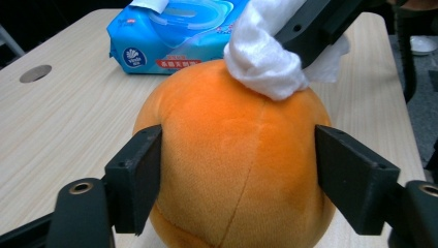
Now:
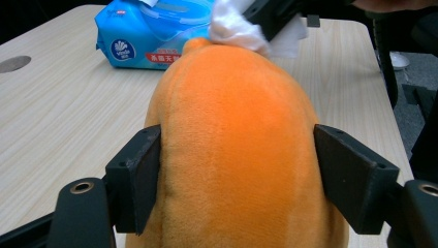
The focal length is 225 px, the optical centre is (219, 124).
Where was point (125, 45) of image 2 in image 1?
[136, 53]
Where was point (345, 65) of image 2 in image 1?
[358, 63]
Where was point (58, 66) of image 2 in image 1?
[76, 74]
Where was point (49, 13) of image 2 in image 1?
[66, 16]
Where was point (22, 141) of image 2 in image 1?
[47, 148]
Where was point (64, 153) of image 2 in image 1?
[84, 160]
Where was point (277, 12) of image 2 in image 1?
moved
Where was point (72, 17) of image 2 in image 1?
[87, 22]
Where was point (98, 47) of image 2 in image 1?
[111, 55]
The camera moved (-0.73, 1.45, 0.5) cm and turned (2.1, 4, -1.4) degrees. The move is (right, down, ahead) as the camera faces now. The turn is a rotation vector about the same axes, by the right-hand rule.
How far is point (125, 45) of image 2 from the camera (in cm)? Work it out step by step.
Match in image 1: (136, 53)
Lens distortion: small
With the camera's turn undone = (136, 53) rotated by (-2.1, -4, 1.4) degrees = (120, 58)
Shift in y = 58 - 45 = 13 px
Pixels from centre = 58 - 124 = -66 px
Depth = (focal length * move down - pixels from centre * move ahead) / shift = (225 * 1.45 - (-66) * 0.5) / 13 = (326.25 - (-33)) / 13 = 359.25 / 13 = 27.6 cm
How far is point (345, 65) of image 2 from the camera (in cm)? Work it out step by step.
Match in image 1: (358, 63)
Lens distortion: small
With the camera's turn undone = (358, 63) rotated by (-2.1, -4, 1.4) degrees = (337, 77)
Shift in y = 77 - 65 = 12 px
Pixels from centre = 77 - 124 = -47 px
Depth = (focal length * move down - pixels from centre * move ahead) / shift = (225 * 1.45 - (-47) * 0.5) / 12 = (326.25 - (-23.5)) / 12 = 349.75 / 12 = 29.1 cm
